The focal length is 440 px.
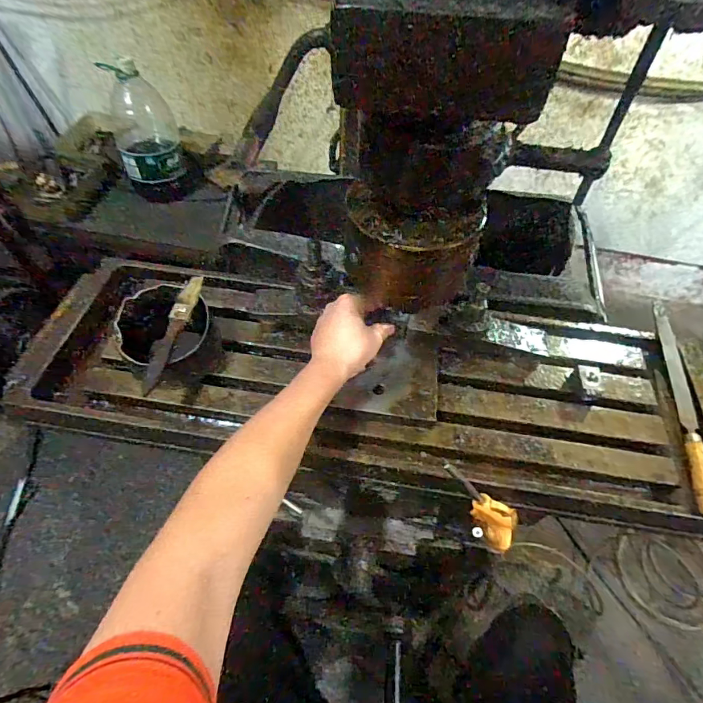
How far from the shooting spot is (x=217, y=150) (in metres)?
1.447

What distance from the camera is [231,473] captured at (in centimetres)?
29.8

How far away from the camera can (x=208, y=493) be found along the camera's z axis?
28.0 centimetres

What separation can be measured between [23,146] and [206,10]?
101.0 cm

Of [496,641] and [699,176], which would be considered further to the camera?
[699,176]

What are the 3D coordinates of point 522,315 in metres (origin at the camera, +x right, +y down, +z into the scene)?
(0.229, -0.048, 0.590)

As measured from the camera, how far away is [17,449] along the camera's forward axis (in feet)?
1.437

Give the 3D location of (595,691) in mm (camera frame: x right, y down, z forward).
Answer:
(605, 844, 1092)

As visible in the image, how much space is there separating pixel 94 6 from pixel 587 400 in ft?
6.448

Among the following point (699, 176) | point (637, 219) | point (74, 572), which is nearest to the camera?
point (74, 572)

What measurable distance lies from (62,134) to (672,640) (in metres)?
2.769

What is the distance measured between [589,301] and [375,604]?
0.484 meters

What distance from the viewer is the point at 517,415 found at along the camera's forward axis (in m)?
0.508

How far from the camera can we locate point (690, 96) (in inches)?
51.14

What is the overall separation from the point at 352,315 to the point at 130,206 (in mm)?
1532

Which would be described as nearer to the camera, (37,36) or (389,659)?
(389,659)

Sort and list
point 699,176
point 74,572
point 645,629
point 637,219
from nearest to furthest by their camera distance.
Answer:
1. point 74,572
2. point 645,629
3. point 699,176
4. point 637,219

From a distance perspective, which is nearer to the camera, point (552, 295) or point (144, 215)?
point (552, 295)

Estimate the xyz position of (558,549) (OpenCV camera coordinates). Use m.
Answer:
(0.570, 0.547, 1.216)

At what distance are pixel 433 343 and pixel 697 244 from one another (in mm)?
1763

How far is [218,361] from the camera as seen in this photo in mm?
525

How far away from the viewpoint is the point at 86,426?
19.52 inches

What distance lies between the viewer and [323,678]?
1.719 feet
